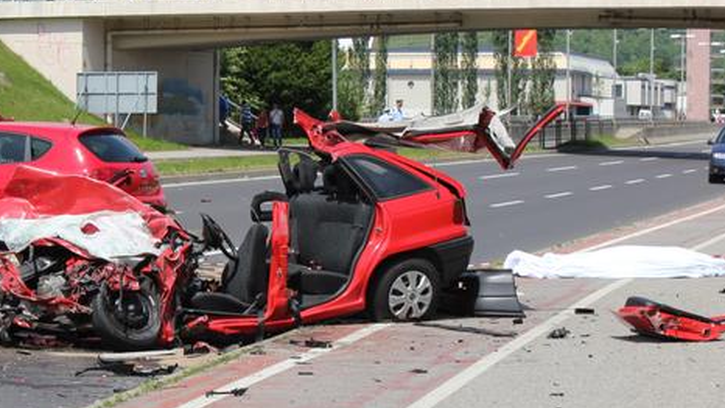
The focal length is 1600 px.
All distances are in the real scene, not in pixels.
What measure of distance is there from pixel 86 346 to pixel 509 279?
385 cm

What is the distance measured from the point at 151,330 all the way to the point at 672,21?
47.4 m

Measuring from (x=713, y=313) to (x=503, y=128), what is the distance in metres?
2.35

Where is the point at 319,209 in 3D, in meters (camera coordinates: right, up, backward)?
(-0.34, -0.04, -12.87)

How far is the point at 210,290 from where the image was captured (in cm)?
1236

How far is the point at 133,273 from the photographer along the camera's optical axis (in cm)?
1119

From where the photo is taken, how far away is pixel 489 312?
13494 mm

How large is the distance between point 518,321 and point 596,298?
1.92 meters

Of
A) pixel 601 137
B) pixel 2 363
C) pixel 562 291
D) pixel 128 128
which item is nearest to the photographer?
pixel 2 363

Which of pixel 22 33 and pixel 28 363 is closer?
pixel 28 363

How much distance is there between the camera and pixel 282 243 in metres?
11.9

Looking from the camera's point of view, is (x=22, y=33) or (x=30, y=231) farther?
(x=22, y=33)

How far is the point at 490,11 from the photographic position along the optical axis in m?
55.4

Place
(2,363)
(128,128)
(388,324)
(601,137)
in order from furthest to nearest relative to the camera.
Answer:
(601,137), (128,128), (388,324), (2,363)

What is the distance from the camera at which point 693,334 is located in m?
11.9

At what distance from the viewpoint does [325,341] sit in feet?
39.4

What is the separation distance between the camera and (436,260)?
1308 centimetres

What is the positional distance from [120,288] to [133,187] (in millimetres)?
5553

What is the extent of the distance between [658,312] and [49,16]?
4872 centimetres

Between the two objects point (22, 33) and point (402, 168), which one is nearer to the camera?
point (402, 168)

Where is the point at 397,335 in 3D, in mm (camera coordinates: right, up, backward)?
(271, -1019, -12384)

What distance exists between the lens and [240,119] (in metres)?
71.1

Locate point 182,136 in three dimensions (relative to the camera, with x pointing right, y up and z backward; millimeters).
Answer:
(-7086, 2674, -62807)
